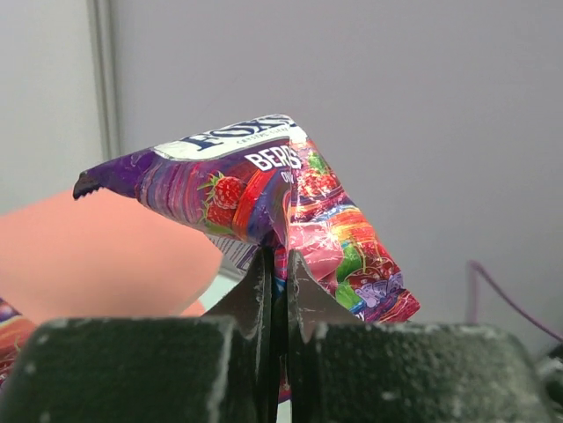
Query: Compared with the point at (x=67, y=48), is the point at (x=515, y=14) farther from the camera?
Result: No.
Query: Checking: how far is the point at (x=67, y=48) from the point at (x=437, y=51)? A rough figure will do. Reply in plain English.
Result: I get 575 mm.
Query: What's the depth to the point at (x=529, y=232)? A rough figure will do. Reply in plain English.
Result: Close to 594 mm.
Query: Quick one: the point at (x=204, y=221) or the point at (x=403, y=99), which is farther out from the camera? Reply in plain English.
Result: Farther: the point at (x=403, y=99)
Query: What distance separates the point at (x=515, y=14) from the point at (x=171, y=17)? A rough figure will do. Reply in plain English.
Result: Best guess: 502 mm.
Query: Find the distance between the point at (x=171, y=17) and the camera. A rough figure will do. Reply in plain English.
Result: Estimated at 559 mm.
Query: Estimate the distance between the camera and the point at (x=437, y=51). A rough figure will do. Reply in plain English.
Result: The point at (x=437, y=51) sits about 486 mm away.
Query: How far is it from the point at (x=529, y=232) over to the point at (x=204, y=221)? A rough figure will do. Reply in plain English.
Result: Straight line: 650 mm.
